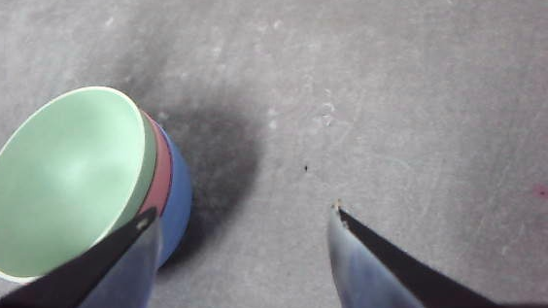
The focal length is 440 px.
Distance from the fingertips to the green bowl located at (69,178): 28 cm.
